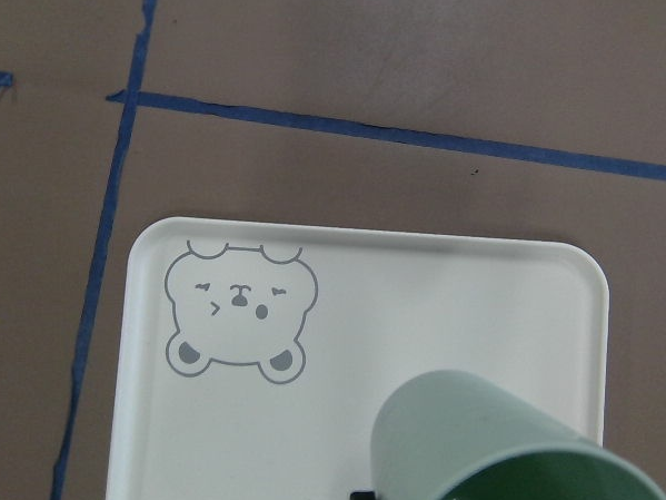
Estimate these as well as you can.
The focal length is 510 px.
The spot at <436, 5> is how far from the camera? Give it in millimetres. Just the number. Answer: 350
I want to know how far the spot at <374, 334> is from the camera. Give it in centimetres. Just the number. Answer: 33.9
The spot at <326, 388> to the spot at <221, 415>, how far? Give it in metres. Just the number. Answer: 0.071
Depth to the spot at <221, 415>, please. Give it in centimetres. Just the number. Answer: 34.0
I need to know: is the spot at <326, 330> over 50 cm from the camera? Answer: Nope
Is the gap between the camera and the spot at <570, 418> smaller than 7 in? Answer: Nope
